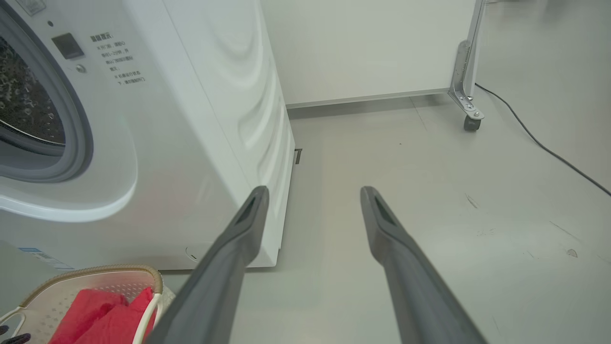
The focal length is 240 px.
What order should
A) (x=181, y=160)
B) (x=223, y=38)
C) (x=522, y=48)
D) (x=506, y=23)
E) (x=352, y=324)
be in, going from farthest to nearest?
(x=506, y=23) > (x=522, y=48) > (x=352, y=324) > (x=223, y=38) > (x=181, y=160)

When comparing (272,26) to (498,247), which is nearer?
(498,247)

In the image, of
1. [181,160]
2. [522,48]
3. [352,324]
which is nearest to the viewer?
[181,160]

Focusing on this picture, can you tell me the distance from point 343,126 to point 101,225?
0.770 m

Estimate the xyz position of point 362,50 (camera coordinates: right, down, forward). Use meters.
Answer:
(0.185, -0.440, 0.735)

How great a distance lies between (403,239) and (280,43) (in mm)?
815

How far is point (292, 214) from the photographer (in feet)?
2.051

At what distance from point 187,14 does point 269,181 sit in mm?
307

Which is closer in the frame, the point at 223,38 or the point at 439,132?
the point at 223,38

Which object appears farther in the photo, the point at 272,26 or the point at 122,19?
the point at 272,26

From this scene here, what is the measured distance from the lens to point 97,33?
7.55 inches

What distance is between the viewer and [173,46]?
0.228 metres

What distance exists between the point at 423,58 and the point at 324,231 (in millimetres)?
645

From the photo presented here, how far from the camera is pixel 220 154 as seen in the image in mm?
306

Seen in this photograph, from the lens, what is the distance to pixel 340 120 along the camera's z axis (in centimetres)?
93.1

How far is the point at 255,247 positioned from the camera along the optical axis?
90 millimetres

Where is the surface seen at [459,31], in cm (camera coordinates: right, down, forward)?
(47.0, -47.7, 68.1)

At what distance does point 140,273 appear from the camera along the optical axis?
0.406 meters

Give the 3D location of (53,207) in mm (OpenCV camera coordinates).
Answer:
(-441, 31, 394)

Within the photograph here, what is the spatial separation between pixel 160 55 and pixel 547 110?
110.5 cm

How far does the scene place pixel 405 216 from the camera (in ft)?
1.838

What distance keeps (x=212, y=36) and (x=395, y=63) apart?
0.652 metres

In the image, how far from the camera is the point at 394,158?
71.3 centimetres
